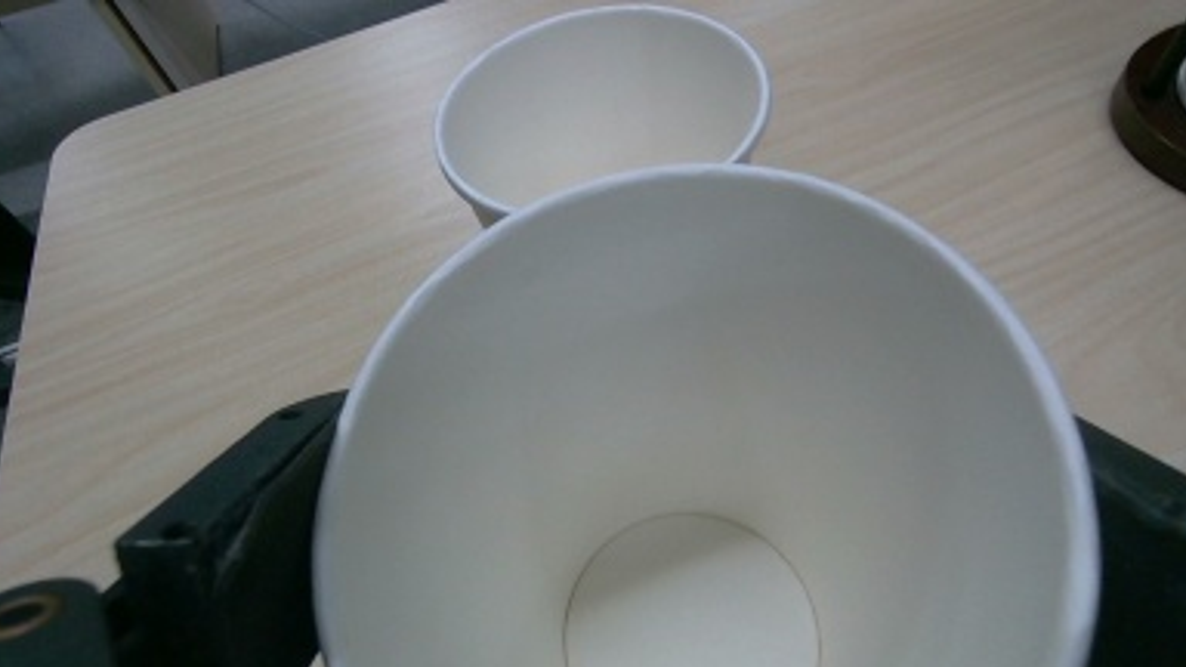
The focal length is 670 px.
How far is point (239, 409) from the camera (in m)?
0.229
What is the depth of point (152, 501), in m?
0.213
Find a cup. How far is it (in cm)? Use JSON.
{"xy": [622, 88], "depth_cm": 17.7}
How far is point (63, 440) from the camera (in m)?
0.231
